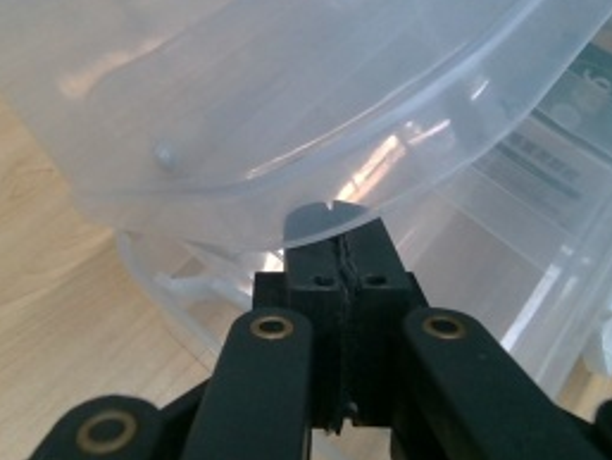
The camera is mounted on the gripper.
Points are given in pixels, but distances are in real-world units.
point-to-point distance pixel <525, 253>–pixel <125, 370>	10 inches
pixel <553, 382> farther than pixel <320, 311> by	9 inches
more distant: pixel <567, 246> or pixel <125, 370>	pixel <567, 246>
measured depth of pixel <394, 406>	3 inches
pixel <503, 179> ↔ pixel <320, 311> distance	13 inches
